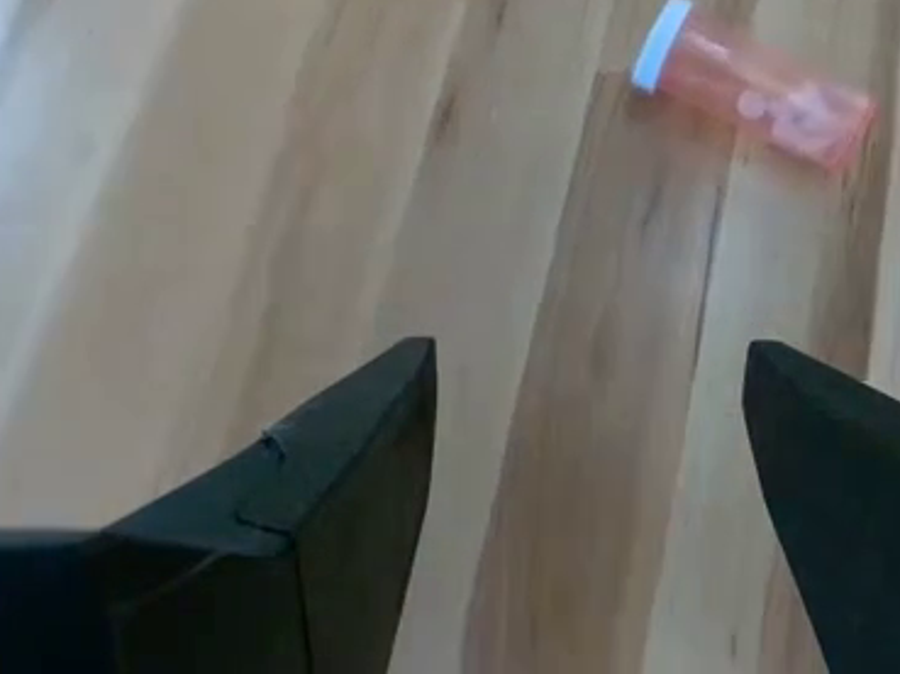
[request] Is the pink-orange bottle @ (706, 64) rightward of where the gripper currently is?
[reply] Yes.
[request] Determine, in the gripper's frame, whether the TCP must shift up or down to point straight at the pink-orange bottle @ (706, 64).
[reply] Up.
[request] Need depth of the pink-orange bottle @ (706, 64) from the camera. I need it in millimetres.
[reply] 219 millimeters.
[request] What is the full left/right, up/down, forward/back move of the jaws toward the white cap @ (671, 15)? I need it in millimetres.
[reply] Right by 26 millimeters / up by 40 millimeters / forward by 123 millimeters.
